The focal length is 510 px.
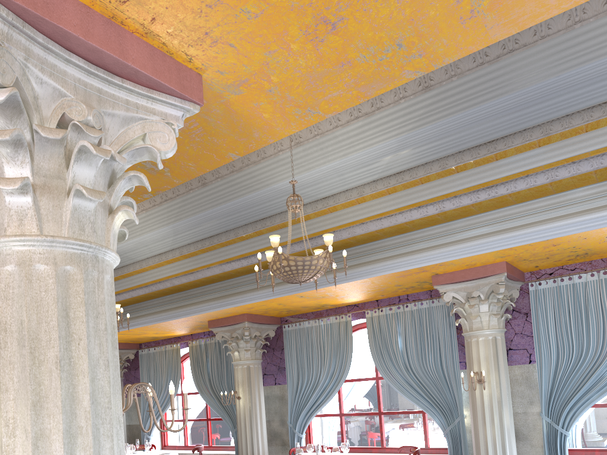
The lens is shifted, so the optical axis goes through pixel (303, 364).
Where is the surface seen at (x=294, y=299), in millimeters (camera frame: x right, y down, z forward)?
(-155, -1090, 8586)

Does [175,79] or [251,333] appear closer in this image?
[175,79]

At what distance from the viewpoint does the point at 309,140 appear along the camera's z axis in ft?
20.3

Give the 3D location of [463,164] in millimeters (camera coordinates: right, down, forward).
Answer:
(1806, -2257, 5739)

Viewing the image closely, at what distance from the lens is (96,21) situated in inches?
79.0

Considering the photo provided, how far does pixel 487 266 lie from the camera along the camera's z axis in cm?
700

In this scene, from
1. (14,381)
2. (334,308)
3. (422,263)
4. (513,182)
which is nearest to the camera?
(14,381)

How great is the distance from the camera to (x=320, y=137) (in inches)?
240

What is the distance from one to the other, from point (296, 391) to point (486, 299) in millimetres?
4312

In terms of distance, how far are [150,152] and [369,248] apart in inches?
216

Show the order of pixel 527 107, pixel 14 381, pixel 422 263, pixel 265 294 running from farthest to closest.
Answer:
pixel 265 294
pixel 422 263
pixel 527 107
pixel 14 381

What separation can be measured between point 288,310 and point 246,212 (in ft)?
8.30

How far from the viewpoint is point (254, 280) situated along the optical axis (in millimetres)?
8786

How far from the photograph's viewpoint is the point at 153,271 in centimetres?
921

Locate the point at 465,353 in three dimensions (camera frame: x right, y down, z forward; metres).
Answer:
(2.63, -0.16, 8.27)

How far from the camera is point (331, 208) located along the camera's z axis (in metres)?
6.81

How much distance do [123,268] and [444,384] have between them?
618 centimetres

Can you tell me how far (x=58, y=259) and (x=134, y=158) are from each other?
0.67 meters

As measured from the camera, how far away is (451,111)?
531cm

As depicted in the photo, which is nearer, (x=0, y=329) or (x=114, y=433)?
(x=0, y=329)

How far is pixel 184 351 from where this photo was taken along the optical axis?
41.6ft

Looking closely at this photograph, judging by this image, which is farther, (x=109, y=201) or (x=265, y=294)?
(x=265, y=294)

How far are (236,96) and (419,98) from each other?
11.3ft
